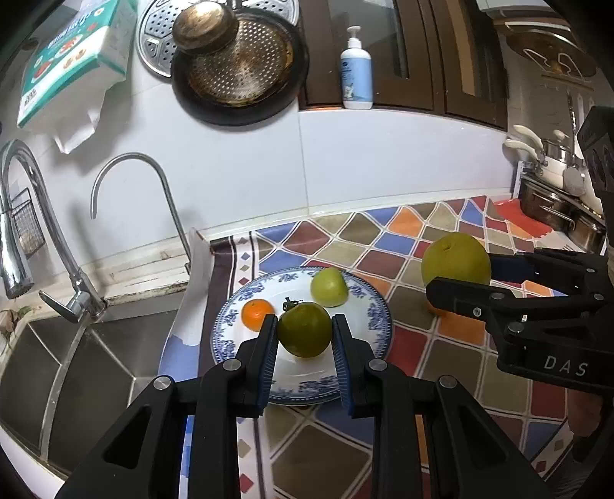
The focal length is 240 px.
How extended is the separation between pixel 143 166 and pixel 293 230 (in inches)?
12.53

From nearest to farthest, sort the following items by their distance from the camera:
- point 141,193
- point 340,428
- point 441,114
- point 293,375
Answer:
point 340,428 < point 293,375 < point 141,193 < point 441,114

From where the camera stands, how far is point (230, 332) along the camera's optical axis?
0.276m

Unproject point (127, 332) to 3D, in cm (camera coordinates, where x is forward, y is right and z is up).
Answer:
(31.8, -31.2, -12.8)

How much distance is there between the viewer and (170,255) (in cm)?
42.6

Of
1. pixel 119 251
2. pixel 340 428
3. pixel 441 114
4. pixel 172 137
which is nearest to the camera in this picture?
pixel 340 428

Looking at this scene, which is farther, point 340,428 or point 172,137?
point 172,137

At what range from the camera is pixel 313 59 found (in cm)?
35.3

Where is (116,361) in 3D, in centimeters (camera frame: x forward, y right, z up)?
(26.5, -30.4, -16.3)

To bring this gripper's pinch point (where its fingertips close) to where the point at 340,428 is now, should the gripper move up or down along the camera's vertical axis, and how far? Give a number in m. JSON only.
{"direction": "down", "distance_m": 0.118}

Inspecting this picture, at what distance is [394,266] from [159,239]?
451 millimetres

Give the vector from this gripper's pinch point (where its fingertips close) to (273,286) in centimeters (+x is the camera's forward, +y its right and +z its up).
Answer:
(21.7, -4.6, -0.3)

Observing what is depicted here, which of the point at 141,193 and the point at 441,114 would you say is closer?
the point at 141,193

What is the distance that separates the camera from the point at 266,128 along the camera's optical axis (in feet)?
1.185

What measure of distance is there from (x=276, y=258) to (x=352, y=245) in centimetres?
14.3

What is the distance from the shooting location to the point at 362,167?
438mm

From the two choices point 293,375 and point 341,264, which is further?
point 341,264

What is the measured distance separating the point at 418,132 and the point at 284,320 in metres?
0.504

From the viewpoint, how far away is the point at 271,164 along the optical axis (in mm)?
399

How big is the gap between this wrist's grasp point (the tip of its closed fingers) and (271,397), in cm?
11.9

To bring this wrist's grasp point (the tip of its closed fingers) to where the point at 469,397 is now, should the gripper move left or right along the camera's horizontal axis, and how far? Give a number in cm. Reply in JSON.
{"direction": "right", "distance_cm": 5.4}

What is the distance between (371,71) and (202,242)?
46.2 centimetres

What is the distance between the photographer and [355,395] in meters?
0.068

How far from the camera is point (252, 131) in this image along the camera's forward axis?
35.9 centimetres

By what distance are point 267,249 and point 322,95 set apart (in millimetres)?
341

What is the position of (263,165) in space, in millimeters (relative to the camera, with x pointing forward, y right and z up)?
(396, -74, 171)

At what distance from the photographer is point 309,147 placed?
0.396m
